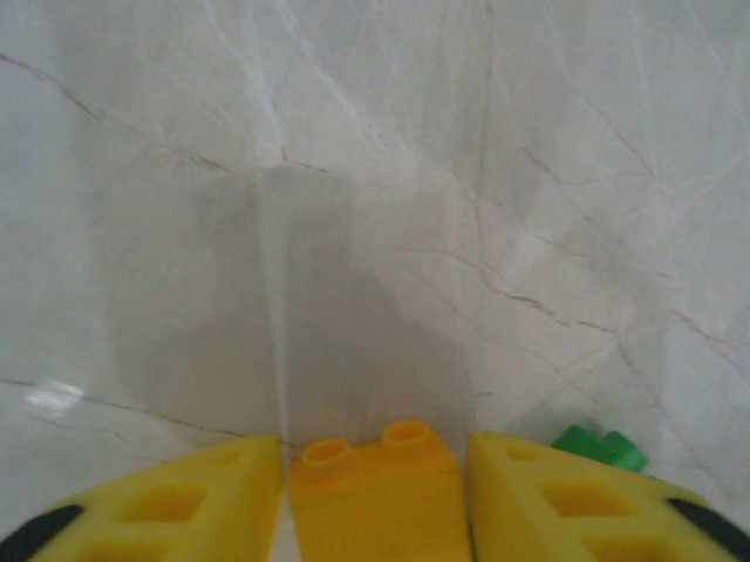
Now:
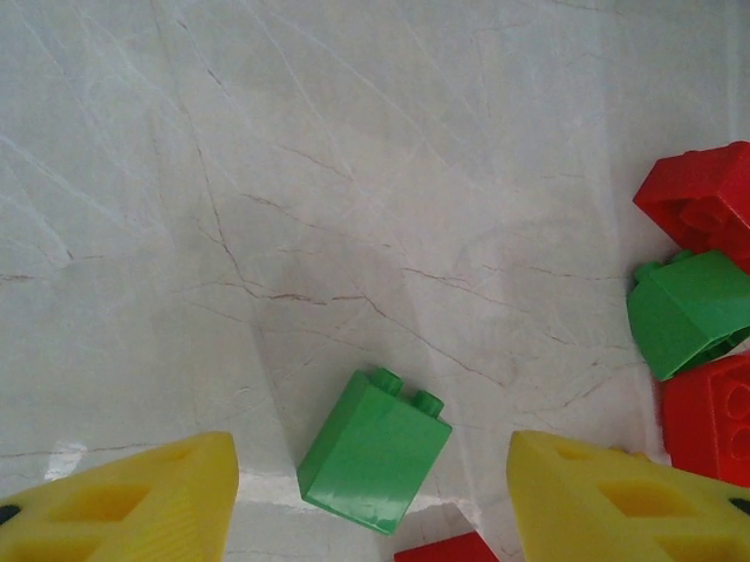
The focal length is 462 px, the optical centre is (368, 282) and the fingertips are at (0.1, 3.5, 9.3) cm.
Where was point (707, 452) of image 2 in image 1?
out of view
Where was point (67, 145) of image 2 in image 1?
[333, 6]
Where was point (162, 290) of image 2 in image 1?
[380, 242]
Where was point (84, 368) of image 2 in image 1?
[247, 316]
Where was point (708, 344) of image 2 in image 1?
out of view
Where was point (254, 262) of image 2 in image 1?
[504, 243]
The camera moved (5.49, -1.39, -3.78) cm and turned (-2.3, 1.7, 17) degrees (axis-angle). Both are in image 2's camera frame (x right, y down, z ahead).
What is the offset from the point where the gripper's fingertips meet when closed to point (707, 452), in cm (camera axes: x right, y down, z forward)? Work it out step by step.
Same point in image 1: out of view, so can't triangulate
Estimated depth ≈ 15.9 cm
Right of the camera = (x - centre x) · depth / focal length = (707 - 368) · 15.9 / 462 = 11.7 cm
Down from the camera = (y - centre y) · depth / focal length = (452 - 282) · 15.9 / 462 = 5.9 cm
From the fingertips = (right, down, depth) - fingertips = (11.7, 5.9, 15.9) - (0.1, 3.5, 9.3) = (11.6, 2.4, 6.6) cm
Would the fingertips close on that exact spot? no
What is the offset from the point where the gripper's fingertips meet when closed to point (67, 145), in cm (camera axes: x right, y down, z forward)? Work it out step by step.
Same point in image 1: (333, 6)
Lens distortion: small
With the camera's turn undone = (333, 6) rotated by (2.3, -1.7, -17) degrees = (234, 4)
Disparity in x = 234 - 67 = 167 px
Pixels from centre = 234 - 368 = -134 px
Depth = (focal length · move right - pixels from centre · move ahead) / disparity = (462 · 5.49 - (-134) · (-3.78)) / 167 = (2536.38 - 506.52) / 167 = 2029.86 / 167 = 12.2 cm
Right of the camera ≈ -8.1 cm
Down from the camera ≈ -3.7 cm
From the fingertips = (right, down, depth) - fingertips = (-8.1, -3.7, 12.2) - (0.1, 3.5, 9.3) = (-8.2, -7.2, 2.9) cm
Would the fingertips close on that exact spot? no
